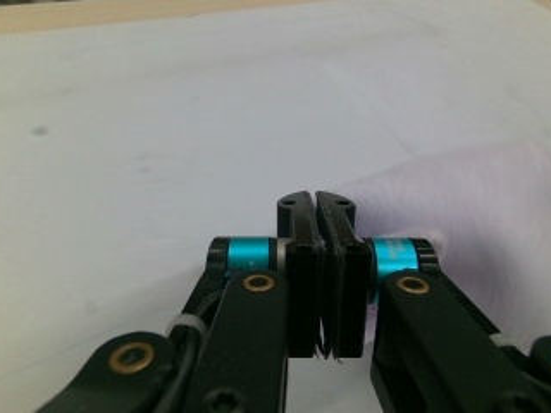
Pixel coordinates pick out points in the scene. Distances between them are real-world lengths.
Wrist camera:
What's the straight distance from the spot at pixel [186, 88] over to the spot at pixel [159, 159]? Round it. Say it as you would aloud. Answer: six centimetres
The spot at pixel [486, 36] — depth? Round it. Say it as you would aloud. Answer: thirty-five centimetres
Which of the spot at pixel [520, 54] and the spot at pixel [539, 126] is at the greater distance from the camera? Answer: the spot at pixel [520, 54]
